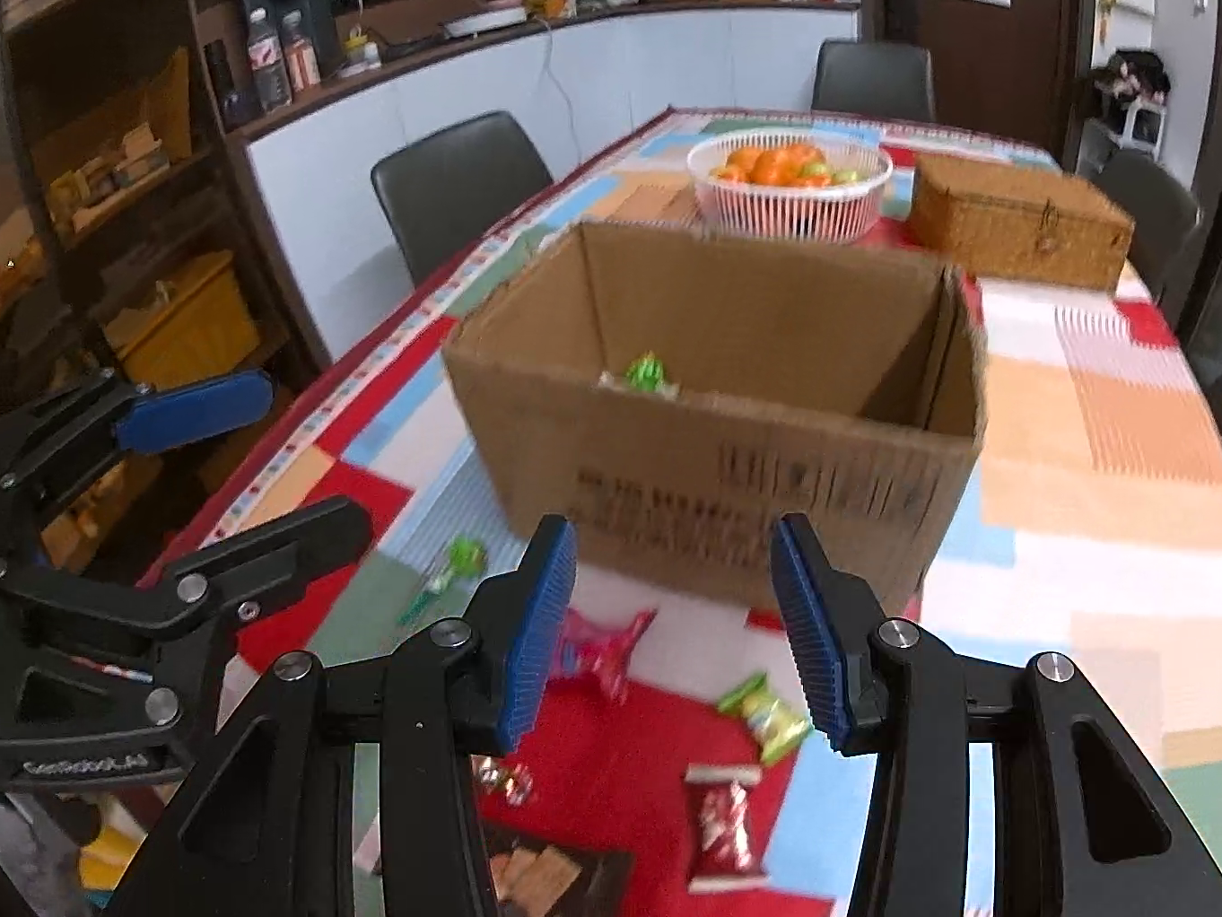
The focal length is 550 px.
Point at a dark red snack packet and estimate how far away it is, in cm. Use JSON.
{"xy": [717, 804], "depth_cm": 18.9}
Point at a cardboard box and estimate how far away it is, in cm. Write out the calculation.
Location: (826, 371)
Edges: (693, 592), (728, 238)
Apparent span = √((728 − 693)² + (592 − 238)²) = 356 px
Physical span ≈ 19.7 cm
Depth = focal length × physical span ÷ apparent span = 550 × 19.7 ÷ 356 = 30.4 cm
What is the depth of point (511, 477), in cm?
27.6
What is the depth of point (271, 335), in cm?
100.0
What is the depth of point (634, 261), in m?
0.34
